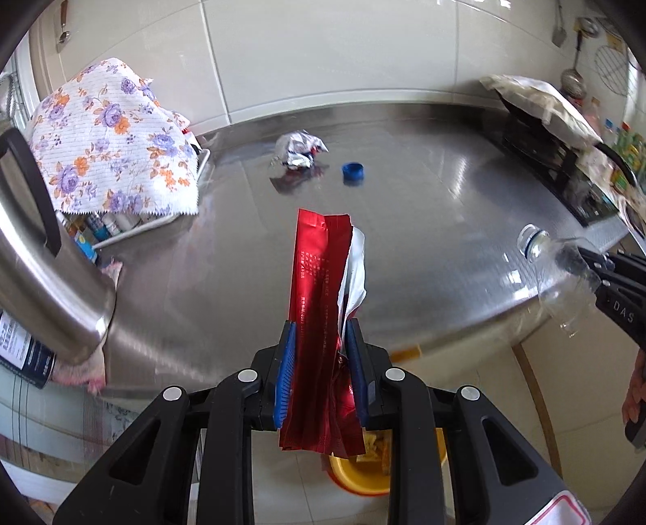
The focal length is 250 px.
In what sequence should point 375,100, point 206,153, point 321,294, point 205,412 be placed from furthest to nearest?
point 375,100 → point 206,153 → point 321,294 → point 205,412

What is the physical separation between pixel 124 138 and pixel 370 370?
0.491 meters

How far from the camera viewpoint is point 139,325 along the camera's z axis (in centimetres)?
23.1

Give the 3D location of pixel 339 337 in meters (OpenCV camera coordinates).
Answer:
(0.007, 0.033, 0.106)

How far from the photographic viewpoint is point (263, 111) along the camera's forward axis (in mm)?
489

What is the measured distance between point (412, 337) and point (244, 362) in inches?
5.91

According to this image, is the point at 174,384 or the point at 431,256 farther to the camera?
the point at 431,256

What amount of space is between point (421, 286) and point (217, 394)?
0.707 ft

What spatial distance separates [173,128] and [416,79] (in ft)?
1.860

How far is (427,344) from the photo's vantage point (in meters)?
0.198

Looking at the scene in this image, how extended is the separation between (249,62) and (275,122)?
0.165 m

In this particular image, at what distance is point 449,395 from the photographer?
0.067 metres

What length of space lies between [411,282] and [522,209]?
0.843 ft

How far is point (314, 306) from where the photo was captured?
0.125m

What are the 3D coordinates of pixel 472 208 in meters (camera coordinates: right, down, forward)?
(0.211, -0.076, 0.303)

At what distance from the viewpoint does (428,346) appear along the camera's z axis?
197 millimetres

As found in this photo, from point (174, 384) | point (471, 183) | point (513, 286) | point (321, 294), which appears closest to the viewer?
point (321, 294)

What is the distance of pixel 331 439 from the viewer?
91 mm

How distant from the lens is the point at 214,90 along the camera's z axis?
1.371ft

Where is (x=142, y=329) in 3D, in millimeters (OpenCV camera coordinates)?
(-209, 77, 228)

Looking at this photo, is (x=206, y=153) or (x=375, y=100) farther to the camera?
(x=375, y=100)

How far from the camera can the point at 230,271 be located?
0.886 ft
